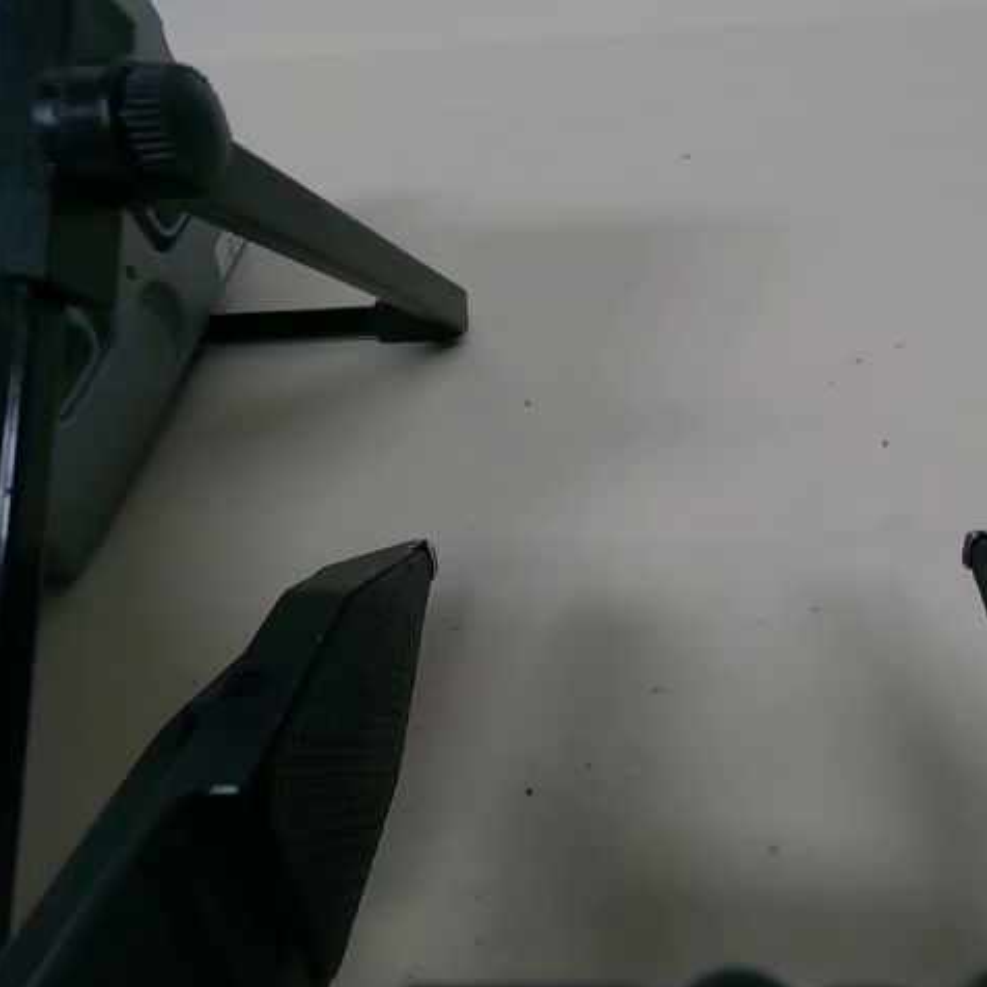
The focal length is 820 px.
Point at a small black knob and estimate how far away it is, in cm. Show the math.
Pixel: (129, 133)
Edges: (130, 64), (134, 197)
Span in pixels = sqrt((134 - 130)^2 + (197 - 64)^2) = 133 px
True span: about 1.3 cm
Distance = focal length * true span / span in pixels = 820 * 1.3 / 133 = 8.0 cm
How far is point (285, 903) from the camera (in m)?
0.06
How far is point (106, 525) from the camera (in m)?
0.14
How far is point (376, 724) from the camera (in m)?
0.08
